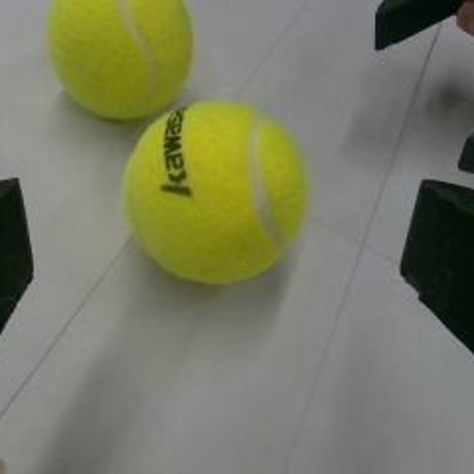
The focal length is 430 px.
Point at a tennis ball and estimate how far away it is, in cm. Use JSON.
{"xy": [214, 178], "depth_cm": 12.7}
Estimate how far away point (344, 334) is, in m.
0.18
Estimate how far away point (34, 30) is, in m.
0.24
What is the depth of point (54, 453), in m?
0.13
